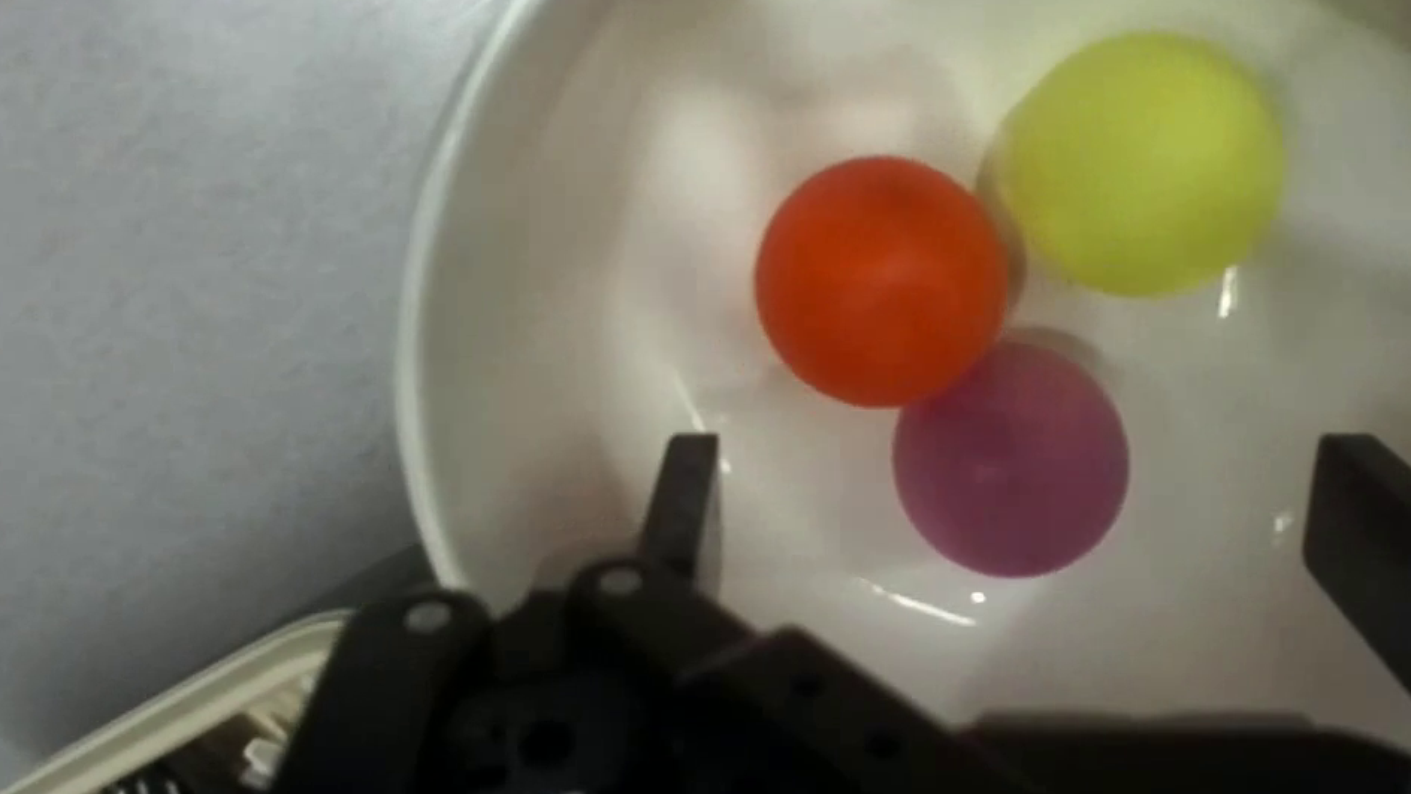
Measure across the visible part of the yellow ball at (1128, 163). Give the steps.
Actual size ≈ 4.4 cm
Edges: (988, 163), (1286, 163)
Size in the image = 1286 − 988 = 298 px
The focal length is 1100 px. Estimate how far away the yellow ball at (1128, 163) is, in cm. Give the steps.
Distance = focal length × actual size ÷ size in the image = 1100 × 4.4 ÷ 298 = 16.2 cm
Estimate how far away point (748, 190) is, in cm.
17.8
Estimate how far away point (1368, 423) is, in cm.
19.2
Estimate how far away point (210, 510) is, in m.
0.231
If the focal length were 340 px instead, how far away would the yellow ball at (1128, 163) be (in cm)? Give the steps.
Distance = focal length × actual size ÷ size in the image = 340 × 4.4 ÷ 298 = 5.0 cm
